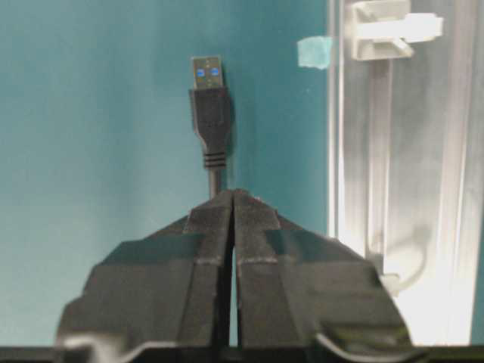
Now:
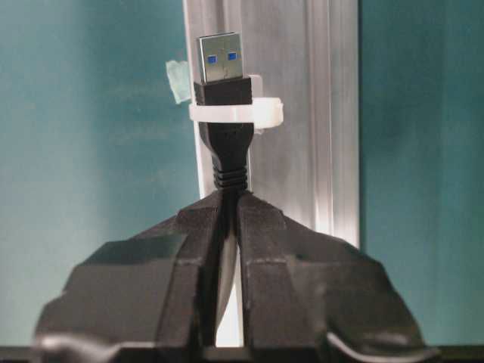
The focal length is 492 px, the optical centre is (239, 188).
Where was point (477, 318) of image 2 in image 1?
out of view
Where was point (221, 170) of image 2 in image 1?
moved
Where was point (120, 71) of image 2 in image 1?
hidden
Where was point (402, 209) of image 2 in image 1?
out of view
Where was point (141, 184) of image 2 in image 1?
hidden
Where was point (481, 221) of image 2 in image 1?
out of view
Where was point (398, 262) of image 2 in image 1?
out of view
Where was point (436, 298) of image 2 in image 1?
out of view
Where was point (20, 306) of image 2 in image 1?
out of view
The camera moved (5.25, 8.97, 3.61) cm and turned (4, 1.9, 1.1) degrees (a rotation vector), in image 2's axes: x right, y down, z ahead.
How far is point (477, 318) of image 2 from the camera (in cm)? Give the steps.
In image 1: out of view, so can't triangulate
Depth by eye: about 22.9 cm
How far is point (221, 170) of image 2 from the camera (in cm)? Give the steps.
In image 1: it moved, so can't triangulate
Depth by eye: about 15.7 cm
